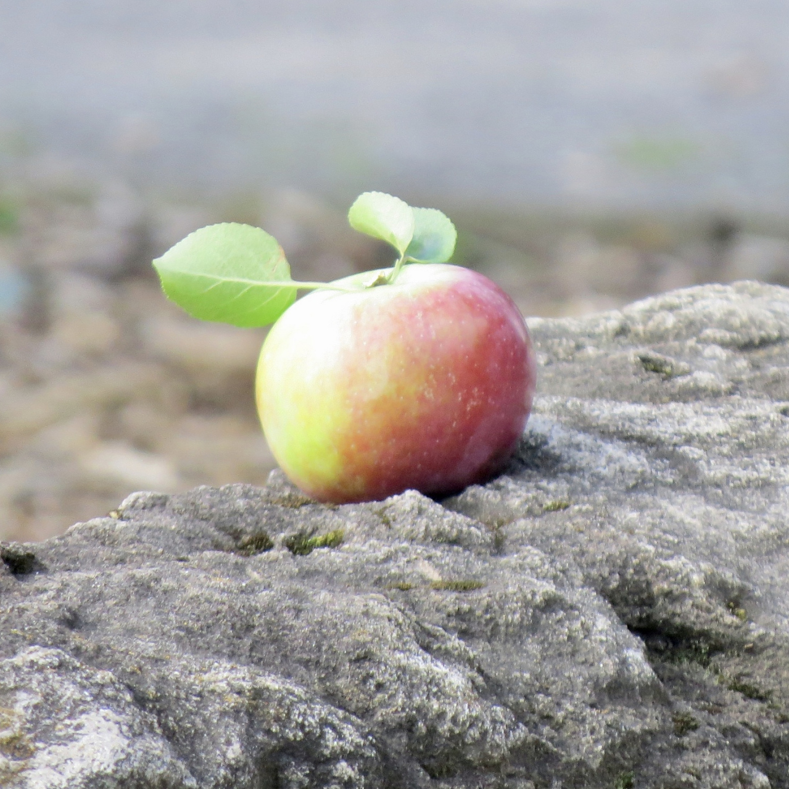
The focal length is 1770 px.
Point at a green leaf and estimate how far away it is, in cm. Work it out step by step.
Position in the image: (228, 275)
Opposite edges: (154, 263), (296, 287)
Size in the image = √((296 - 154)² + (287 - 263)²) = 144 px
Actual size ≈ 3.9 cm
Depth = focal length × actual size / size in the image = 1770 × 3.9 / 144 = 47.9 cm
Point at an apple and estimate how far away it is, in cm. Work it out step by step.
Position in the image: (370, 355)
Opposite edges: (174, 245), (516, 437)
Size in the image = √((516 - 174)² + (437 - 245)²) = 392 px
Actual size ≈ 10.6 cm
Depth = focal length × actual size / size in the image = 1770 × 10.6 / 392 = 47.9 cm
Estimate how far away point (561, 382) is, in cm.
54.2
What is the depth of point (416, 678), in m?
0.41
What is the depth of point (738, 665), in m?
0.45
